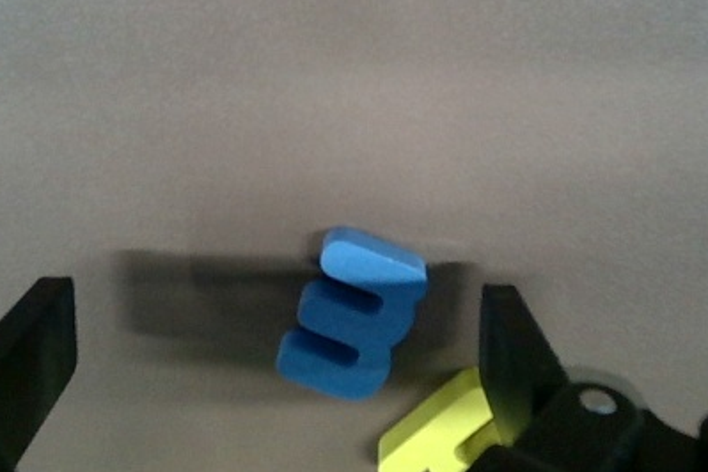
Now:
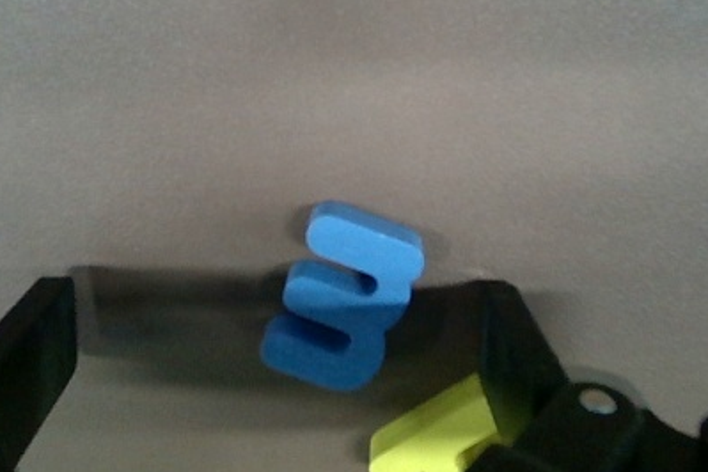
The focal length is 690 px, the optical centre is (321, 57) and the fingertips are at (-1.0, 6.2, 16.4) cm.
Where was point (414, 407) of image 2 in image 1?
[418, 403]
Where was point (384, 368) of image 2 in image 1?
[390, 376]
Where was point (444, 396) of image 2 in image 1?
[446, 388]
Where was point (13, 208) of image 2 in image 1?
[24, 197]
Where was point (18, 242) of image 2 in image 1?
[28, 228]
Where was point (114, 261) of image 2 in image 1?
[125, 248]
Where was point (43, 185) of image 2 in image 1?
[55, 175]
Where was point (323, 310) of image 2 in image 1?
[334, 327]
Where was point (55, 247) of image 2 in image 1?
[65, 232]
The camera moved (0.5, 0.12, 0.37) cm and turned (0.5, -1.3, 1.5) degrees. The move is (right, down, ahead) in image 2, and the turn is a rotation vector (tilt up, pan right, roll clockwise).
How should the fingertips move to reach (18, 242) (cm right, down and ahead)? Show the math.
In image 1: (28, 228)
Lens distortion: small
Without the rotation = (28, 228) rotated by (-0.5, 1.3, -1.5) degrees = (50, 240)
Disparity in x = 50 - 18 = 32 px
Pixels from centre = 50 - 321 = -271 px
Depth = (focal length * move right - pixels from centre * move ahead) / disparity = (690 * 0.5 - (-271) * 0.37) / 32 = (345 - (-100.27)) / 32 = 445.27 / 32 = 13.9 cm
Right of the camera = (x - centre x) * depth / focal length = (18 - 321) * 13.9 / 690 = -6.1 cm
Down from the camera = (y - centre y) * depth / focal length = (242 - 57) * 13.9 / 690 = 3.7 cm
From the fingertips = (right, down, depth) - fingertips = (-6.1, 3.7, 13.9) - (-1.0, 6.2, 16.4) = (-5.1, -2.5, -2.5) cm
If I closed now, would that point be between the fingertips? no
